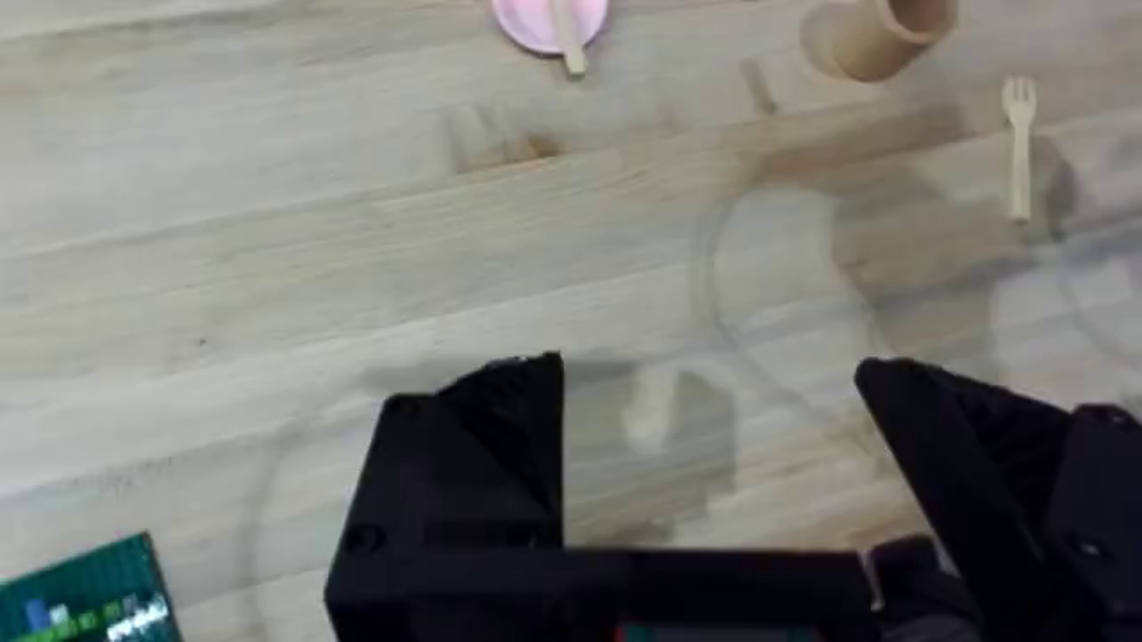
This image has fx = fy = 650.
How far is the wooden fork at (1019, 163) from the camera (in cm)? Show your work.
Actual size ≈ 11.5 cm
Endpoints: (1019, 77), (1019, 222)
Apparent size = 222 − 77 = 145 px
Depth = focal length × actual size / apparent size = 650 × 11.5 / 145 = 51.6 cm
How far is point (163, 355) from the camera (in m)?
0.41
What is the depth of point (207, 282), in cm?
41.3
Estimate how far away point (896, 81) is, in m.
0.49
